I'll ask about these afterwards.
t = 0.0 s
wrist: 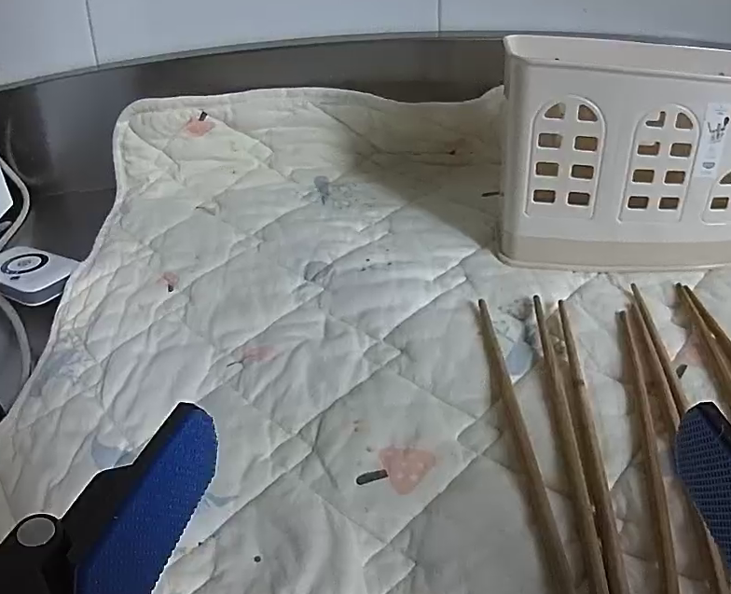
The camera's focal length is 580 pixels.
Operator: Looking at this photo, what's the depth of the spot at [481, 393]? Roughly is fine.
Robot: About 29 cm.
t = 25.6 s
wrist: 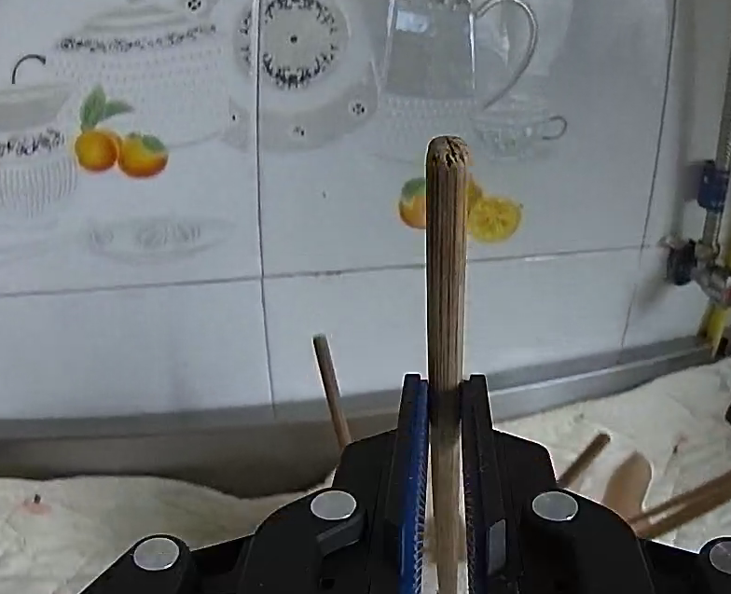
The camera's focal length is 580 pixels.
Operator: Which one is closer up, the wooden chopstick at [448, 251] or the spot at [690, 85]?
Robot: The wooden chopstick at [448, 251].
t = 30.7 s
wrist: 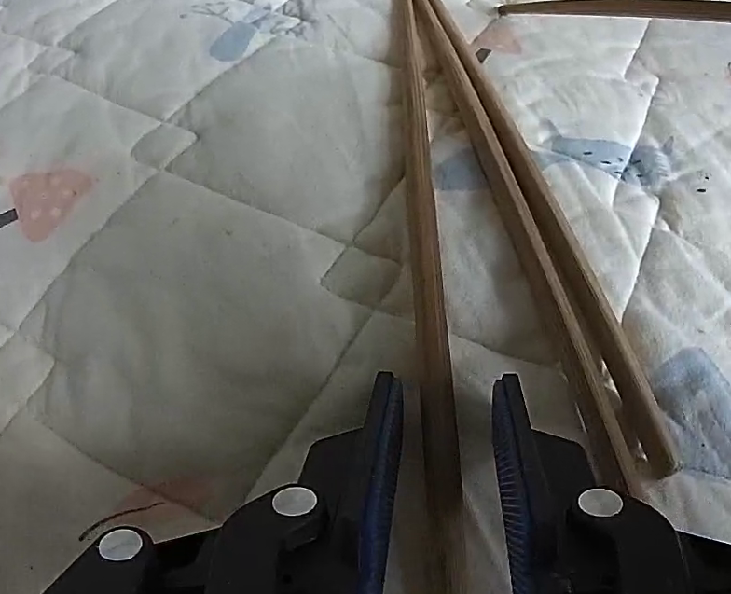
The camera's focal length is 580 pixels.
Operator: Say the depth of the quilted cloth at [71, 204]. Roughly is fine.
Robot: About 15 cm.
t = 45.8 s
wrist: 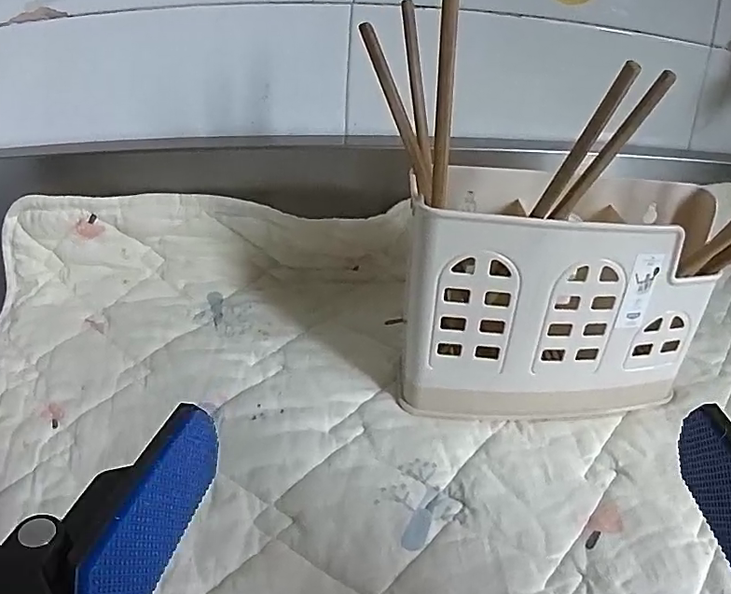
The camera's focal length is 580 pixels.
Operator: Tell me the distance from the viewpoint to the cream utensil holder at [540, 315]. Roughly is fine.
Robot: About 31 cm.
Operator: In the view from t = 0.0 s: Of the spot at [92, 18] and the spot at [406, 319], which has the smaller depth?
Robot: The spot at [406, 319].
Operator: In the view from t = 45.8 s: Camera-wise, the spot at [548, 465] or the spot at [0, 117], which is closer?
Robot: The spot at [548, 465].
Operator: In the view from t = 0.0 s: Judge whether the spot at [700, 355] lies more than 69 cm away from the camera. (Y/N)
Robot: N.
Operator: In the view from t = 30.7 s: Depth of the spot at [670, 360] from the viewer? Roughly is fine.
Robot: About 14 cm.
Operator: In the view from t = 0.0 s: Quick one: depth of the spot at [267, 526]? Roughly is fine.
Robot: About 24 cm.
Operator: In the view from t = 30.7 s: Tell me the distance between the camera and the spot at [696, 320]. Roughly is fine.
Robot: About 15 cm.
